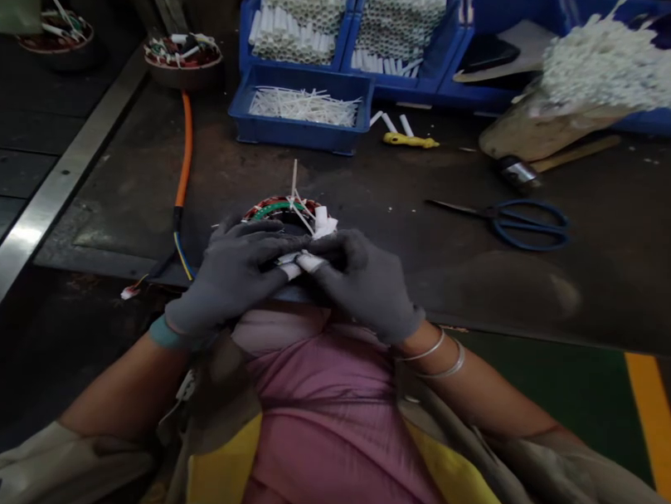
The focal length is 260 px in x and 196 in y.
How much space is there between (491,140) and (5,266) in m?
0.733

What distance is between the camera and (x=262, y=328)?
422mm

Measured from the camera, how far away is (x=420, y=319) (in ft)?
0.864

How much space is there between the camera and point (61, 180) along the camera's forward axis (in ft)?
1.018

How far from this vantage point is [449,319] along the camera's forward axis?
360 millimetres

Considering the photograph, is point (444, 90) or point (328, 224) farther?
point (444, 90)

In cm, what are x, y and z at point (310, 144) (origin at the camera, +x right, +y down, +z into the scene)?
(-4.0, -21.6, 38.9)

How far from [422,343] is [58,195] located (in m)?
0.518

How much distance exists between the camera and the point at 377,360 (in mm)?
395

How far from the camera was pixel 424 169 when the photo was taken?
430 millimetres

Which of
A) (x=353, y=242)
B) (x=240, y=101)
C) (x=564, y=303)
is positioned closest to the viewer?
(x=353, y=242)

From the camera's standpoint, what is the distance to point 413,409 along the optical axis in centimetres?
25.6

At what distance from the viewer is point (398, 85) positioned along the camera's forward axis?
1.344 feet

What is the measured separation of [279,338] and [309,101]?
0.497 metres

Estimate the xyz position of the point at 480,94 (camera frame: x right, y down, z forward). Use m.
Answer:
(0.226, -0.333, 0.451)

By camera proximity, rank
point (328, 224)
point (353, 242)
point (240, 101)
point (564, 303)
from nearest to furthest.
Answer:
point (353, 242) → point (328, 224) → point (240, 101) → point (564, 303)

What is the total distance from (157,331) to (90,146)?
393 millimetres

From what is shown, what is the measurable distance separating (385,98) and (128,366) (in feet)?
1.988

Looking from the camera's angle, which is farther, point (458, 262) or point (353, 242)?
point (458, 262)

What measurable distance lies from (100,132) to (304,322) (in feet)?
1.674

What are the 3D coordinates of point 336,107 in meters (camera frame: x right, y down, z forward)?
(0.000, -0.312, 0.421)

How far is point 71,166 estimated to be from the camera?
1.042 ft
